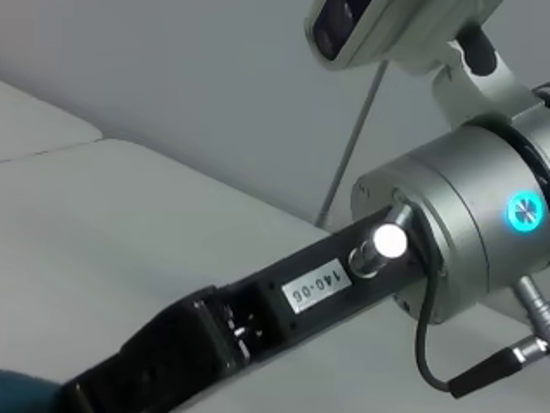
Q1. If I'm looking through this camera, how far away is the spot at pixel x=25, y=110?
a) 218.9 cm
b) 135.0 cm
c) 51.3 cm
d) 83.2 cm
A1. d

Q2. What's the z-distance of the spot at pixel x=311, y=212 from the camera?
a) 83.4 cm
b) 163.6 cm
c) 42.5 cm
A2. a

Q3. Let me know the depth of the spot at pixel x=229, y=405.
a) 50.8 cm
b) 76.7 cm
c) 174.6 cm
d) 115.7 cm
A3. a

